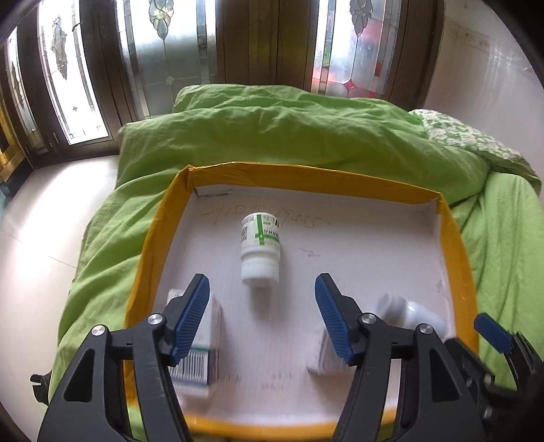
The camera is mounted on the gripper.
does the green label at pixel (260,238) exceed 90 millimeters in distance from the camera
Yes
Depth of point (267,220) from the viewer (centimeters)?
17.4 centimeters
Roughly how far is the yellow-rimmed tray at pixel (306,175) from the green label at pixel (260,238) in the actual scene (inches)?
3.4 inches
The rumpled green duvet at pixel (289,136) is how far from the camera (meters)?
0.246 meters
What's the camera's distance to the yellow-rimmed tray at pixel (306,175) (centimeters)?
20.5 centimeters
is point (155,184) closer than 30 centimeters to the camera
Yes
